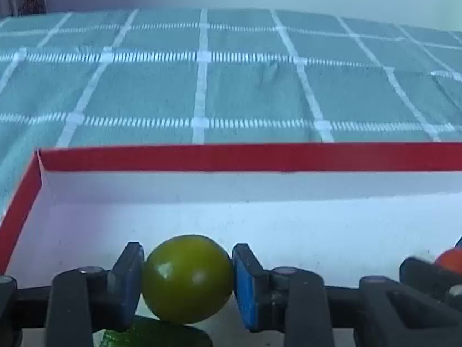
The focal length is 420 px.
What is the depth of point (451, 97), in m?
0.33
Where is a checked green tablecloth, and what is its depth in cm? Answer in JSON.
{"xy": [201, 78], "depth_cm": 35.0}
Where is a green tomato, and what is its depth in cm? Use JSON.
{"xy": [187, 278], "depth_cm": 13.1}
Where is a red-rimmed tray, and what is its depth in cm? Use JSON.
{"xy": [279, 153], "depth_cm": 21.1}
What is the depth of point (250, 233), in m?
0.20
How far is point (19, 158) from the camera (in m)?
0.26
